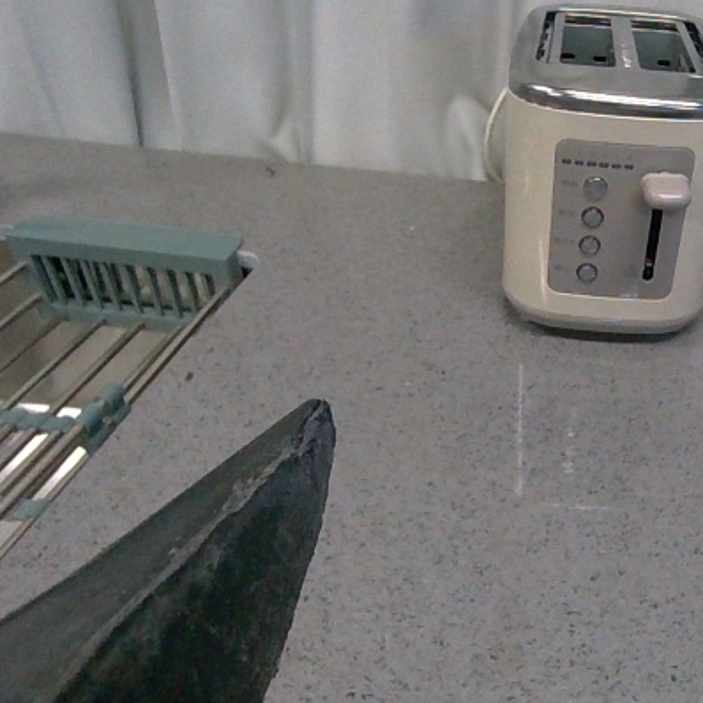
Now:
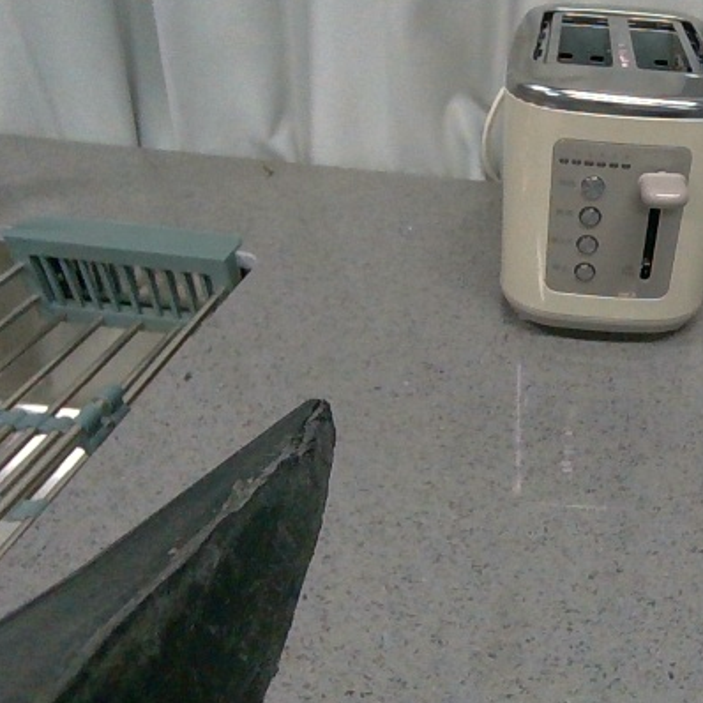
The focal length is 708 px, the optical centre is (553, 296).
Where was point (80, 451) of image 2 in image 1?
[81, 451]
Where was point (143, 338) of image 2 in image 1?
[145, 337]
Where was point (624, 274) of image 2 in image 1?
[626, 275]
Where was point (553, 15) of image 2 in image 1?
[556, 15]
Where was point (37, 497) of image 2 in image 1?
[38, 497]
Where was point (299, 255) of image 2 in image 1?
[301, 255]
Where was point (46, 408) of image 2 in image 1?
[48, 408]
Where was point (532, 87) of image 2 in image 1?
[534, 87]
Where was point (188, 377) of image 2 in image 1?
[189, 376]
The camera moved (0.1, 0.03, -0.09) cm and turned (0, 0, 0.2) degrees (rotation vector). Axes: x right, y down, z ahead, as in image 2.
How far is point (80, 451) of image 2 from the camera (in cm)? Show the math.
In image 1: (81, 451)
Lens distortion: too large to triangulate
Depth ≈ 43.3 cm
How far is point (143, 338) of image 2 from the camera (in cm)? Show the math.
In image 1: (145, 337)
Lens distortion: small
With the camera's turn undone = (145, 337) rotated by (0, 0, -0.2) degrees = (145, 338)
Shift in x = 145 − 143 = 2 px, too small to triangulate
Depth ≈ 60.2 cm
